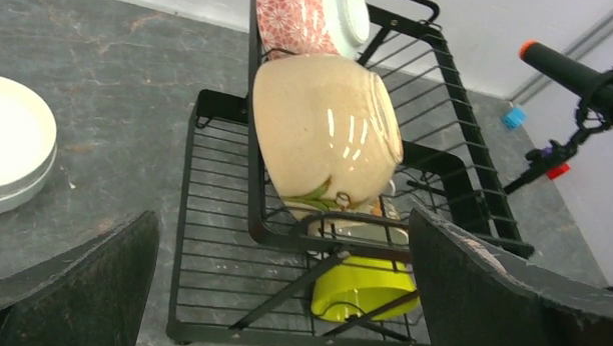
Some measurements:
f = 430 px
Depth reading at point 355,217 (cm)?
24.2

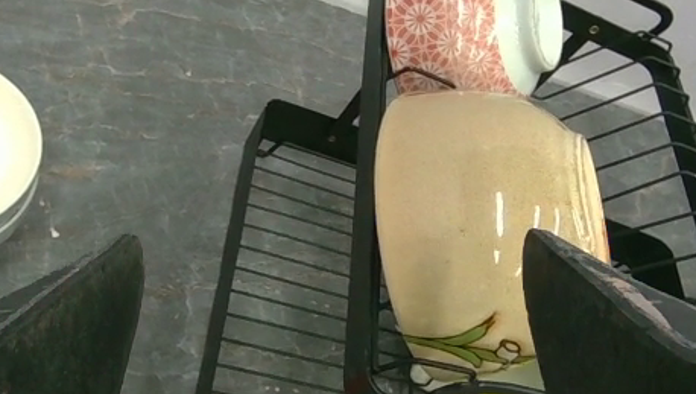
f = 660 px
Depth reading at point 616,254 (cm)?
64.4

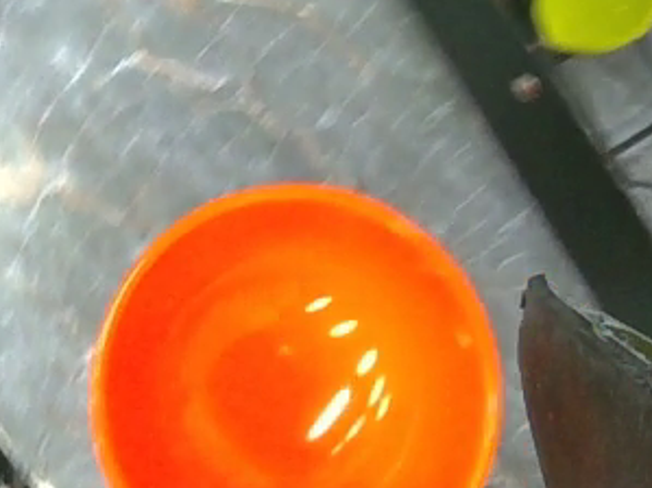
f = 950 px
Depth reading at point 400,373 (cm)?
28.5

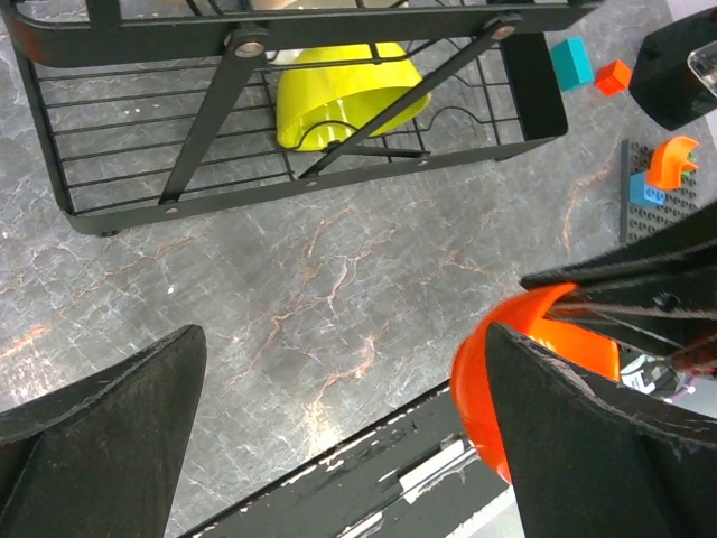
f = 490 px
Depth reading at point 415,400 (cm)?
42.4

